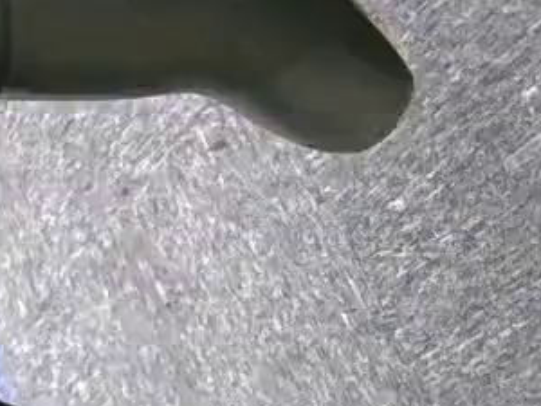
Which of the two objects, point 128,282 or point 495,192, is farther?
point 128,282

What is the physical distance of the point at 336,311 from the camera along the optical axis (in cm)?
83.4

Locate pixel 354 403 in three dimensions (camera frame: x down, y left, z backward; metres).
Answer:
(0.216, -0.090, -0.825)

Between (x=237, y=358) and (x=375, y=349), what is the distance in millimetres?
212

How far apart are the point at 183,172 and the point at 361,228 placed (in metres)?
0.277

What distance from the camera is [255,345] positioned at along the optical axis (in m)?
0.924

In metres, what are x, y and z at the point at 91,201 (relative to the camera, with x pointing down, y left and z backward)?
(0.001, 0.236, -1.121)

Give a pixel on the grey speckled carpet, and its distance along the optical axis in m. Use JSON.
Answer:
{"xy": [511, 217], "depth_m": 0.681}

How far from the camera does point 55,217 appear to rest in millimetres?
1187

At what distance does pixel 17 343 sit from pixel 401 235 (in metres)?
0.768

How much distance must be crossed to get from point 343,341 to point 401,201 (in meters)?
0.171

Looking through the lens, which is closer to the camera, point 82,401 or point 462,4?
point 462,4

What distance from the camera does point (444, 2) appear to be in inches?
28.24

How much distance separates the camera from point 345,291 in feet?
2.703

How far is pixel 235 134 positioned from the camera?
0.921m

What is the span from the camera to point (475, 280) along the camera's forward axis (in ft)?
2.334

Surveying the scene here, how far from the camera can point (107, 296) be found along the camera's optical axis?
1116mm
